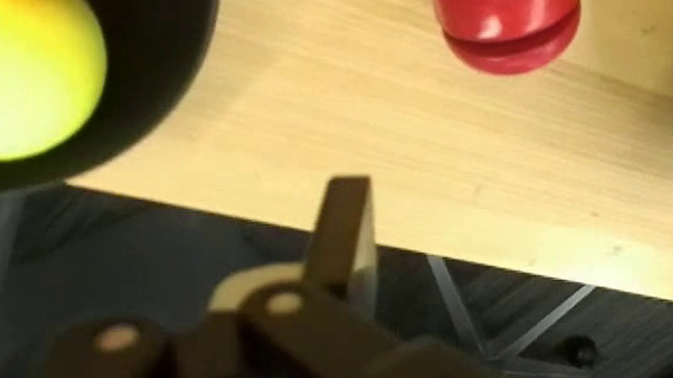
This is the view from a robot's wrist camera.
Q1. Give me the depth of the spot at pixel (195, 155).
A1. 0.373 m

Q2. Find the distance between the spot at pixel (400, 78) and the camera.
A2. 0.351 m

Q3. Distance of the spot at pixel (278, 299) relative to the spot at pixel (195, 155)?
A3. 0.266 m

